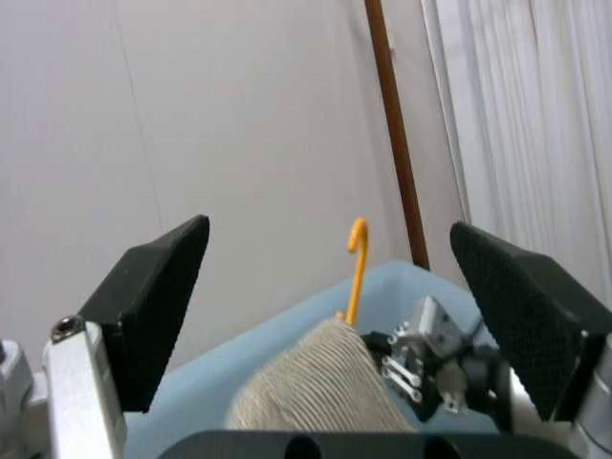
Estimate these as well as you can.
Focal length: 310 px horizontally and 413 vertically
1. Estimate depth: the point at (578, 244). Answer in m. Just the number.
0.890
